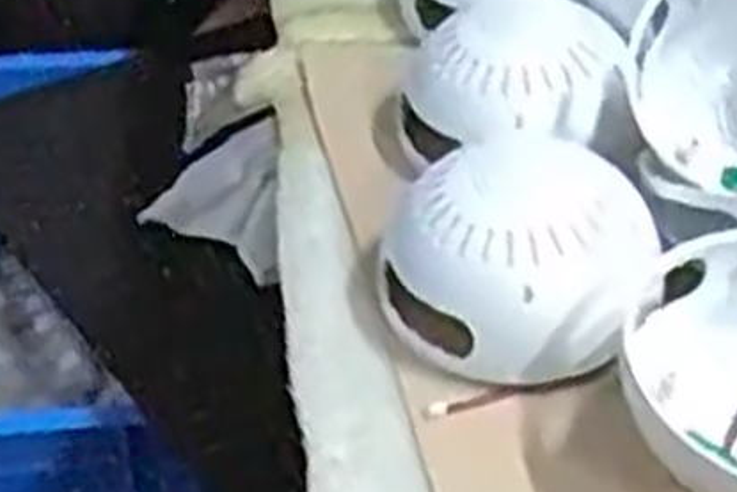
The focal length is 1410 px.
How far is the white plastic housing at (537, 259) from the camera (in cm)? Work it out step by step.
Edge pixels: (378, 252), (661, 252)
Actual span ~ 11.5 cm
Span in pixels = 661 - 378 = 283 px
Distance from the camera = focal length * actual span / span in pixels = 1410 * 11.5 / 283 = 57.3 cm
